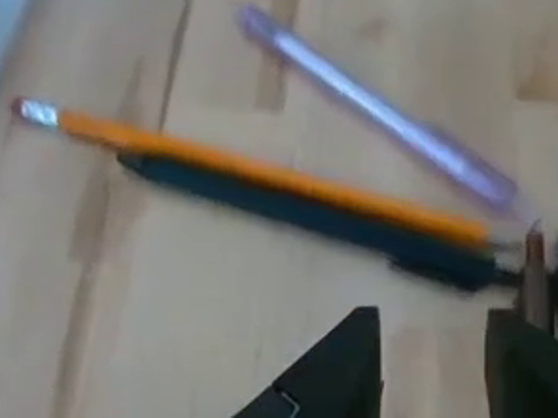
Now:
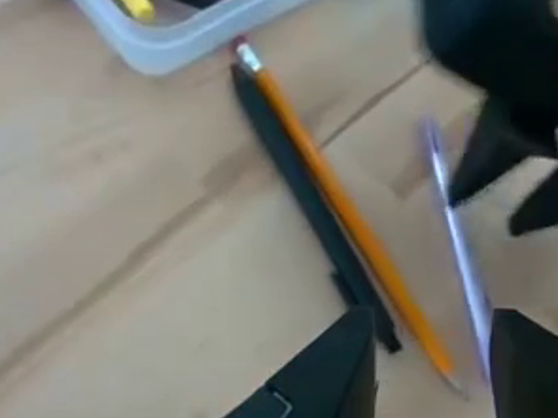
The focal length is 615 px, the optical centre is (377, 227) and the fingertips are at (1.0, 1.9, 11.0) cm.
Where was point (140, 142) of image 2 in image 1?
out of view
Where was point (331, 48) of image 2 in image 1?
[95, 23]
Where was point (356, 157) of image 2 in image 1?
[204, 102]
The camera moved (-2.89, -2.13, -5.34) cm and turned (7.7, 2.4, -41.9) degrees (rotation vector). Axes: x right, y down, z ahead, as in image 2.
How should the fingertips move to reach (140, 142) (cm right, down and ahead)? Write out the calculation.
In image 1: out of view, so can't triangulate
Depth by eye ≈ 25.8 cm
Right of the camera = (x - centre x) × depth / focal length = (140 - 377) × 25.8 / 615 = -9.9 cm
Down from the camera = (y - centre y) × depth / focal length = (142 - 227) × 25.8 / 615 = -3.6 cm
Offset = (right, down, depth) - fingertips = (-9.9, -3.6, 25.8) - (1.0, 1.9, 11.0) = (-10.9, -5.5, 14.8) cm
Would the fingertips close on that exact spot? no
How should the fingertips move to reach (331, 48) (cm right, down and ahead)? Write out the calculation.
In image 1: (95, 23)
Lens distortion: small
Corrected for the turn = (95, 23) rotated by (-7.7, -2.4, 41.9) degrees = (255, -35)
Shift in y = -35 - 48 = -83 px
Pixels from centre = -35 - 227 = -262 px
Depth = (focal length × move down - pixels from centre × move ahead) / shift = (615 × (-2.13) - (-262) × (-5.34)) / (-83) = (-1309.95 - 1399.08) / (-83) = -2709.03 / (-83) = 32.6 cm
Right of the camera = (x - centre x) × depth / focal length = (331 - 377) × 32.6 / 615 = -2.4 cm
Down from the camera = (y - centre y) × depth / focal length = (48 - 227) × 32.6 / 615 = -9.5 cm
Offset = (right, down, depth) - fingertips = (-2.4, -9.5, 32.6) - (1.0, 1.9, 11.0) = (-3.4, -11.4, 21.6) cm
Would the fingertips close on that exact spot? no
